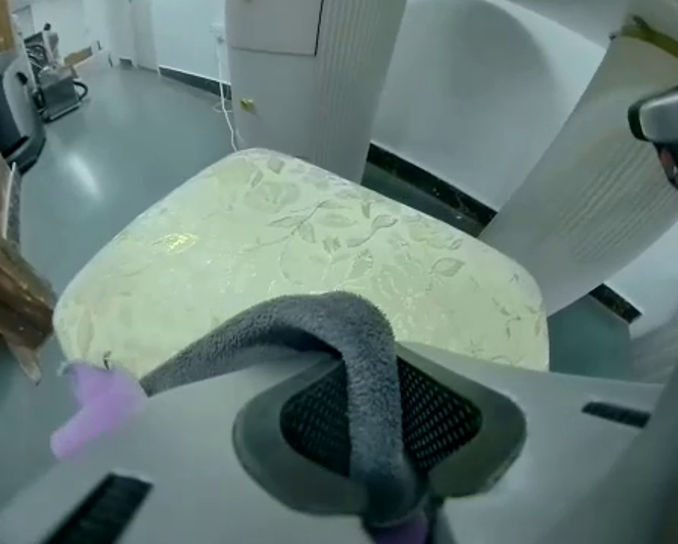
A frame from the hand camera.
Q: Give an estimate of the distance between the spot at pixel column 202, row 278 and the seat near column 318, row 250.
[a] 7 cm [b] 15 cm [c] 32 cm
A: a
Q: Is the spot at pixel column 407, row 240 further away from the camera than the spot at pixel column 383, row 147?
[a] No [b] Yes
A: a
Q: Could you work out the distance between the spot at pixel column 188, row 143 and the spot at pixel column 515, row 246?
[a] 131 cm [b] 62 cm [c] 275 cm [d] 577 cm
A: a
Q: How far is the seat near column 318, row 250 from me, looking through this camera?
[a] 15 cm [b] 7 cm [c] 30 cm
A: a
